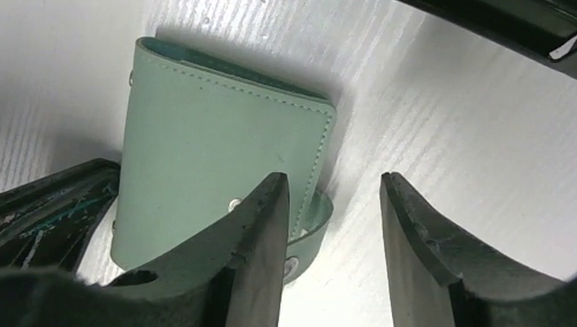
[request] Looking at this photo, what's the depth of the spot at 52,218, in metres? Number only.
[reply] 0.204
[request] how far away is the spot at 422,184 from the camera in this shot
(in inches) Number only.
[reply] 7.6
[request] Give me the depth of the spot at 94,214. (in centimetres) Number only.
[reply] 22.2
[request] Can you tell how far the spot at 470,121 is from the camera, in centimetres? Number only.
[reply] 17.7
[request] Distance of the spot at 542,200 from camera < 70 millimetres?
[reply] No.
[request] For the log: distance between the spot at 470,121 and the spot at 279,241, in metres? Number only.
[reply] 0.090
